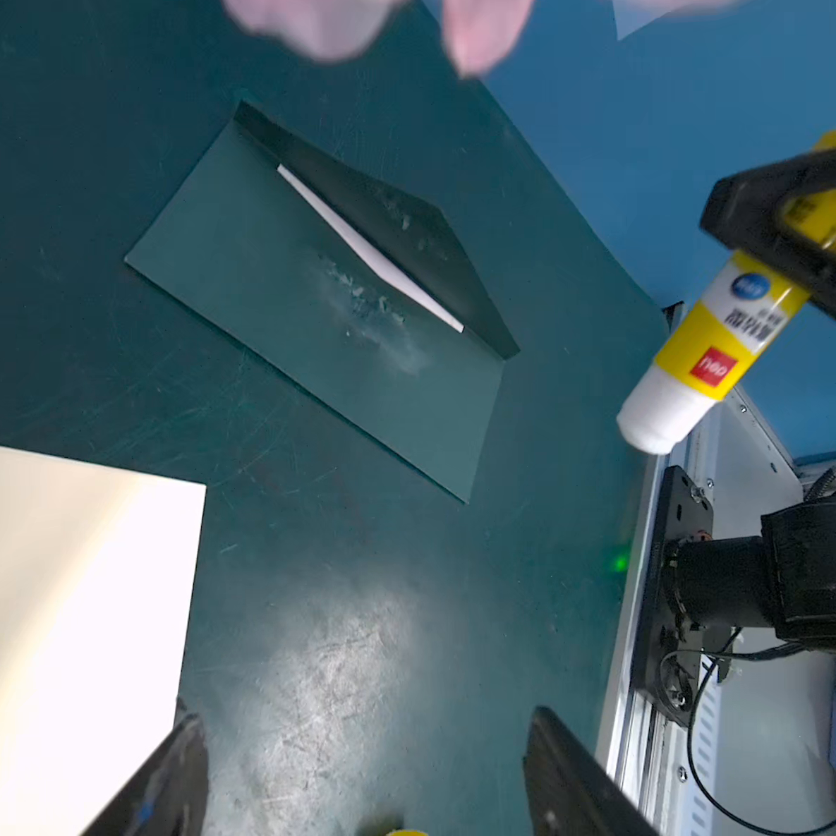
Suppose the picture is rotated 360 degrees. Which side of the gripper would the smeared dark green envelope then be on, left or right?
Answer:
left
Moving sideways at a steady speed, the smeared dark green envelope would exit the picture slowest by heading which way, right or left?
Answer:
right
